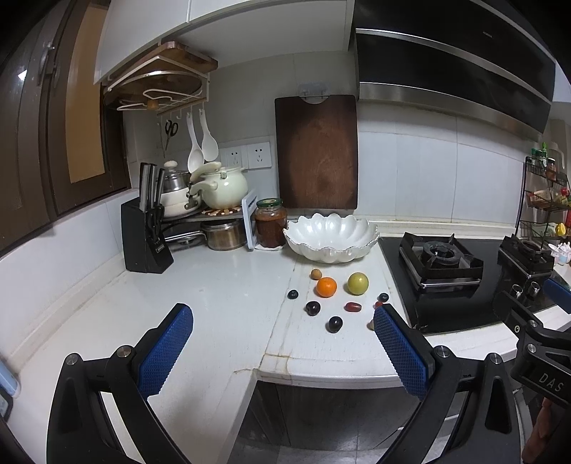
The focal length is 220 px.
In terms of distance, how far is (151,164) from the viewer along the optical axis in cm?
48.5

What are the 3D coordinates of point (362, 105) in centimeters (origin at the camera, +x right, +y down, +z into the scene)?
(26.4, -45.3, 58.8)

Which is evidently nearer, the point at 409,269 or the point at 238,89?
the point at 409,269

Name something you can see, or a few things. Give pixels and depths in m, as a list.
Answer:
- white bowl [331,240]: 0.715 m
- green fruit [358,283]: 0.441 m
- orange [326,287]: 0.449 m

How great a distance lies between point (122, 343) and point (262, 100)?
2.677 feet

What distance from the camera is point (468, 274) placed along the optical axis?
0.40 metres

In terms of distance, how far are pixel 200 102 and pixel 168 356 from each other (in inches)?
30.36

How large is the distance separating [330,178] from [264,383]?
61.6 centimetres

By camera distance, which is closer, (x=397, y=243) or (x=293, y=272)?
(x=293, y=272)

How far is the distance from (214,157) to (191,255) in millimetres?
340

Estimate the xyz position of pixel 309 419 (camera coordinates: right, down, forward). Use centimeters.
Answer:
(6.4, 42.0, 39.4)

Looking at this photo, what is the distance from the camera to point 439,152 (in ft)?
1.92

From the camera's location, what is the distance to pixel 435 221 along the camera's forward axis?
0.69 m

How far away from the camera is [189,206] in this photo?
685 millimetres

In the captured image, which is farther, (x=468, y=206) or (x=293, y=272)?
(x=468, y=206)

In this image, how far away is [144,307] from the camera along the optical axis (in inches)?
17.66

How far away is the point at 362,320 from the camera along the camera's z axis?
38.3 cm

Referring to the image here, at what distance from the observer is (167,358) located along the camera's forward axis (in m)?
0.08
